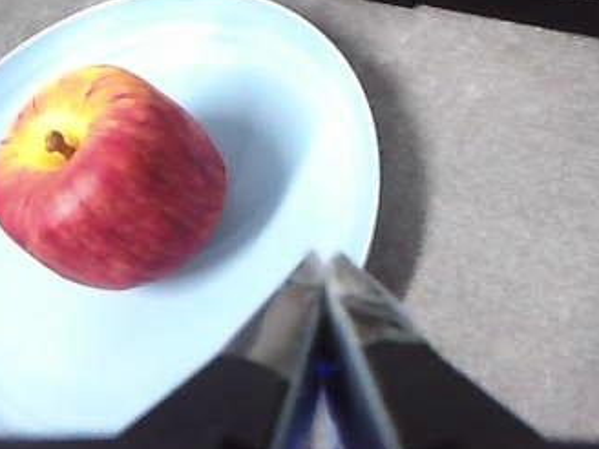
Can I get the width of the apple, in centimeters? Leave out the unit.
7.5
Need depth of the plate from the camera. In centimeters, please. Leave out the unit.
32.5
what depth is the apple at
In centimeters, please. Leave out the unit.
24.8
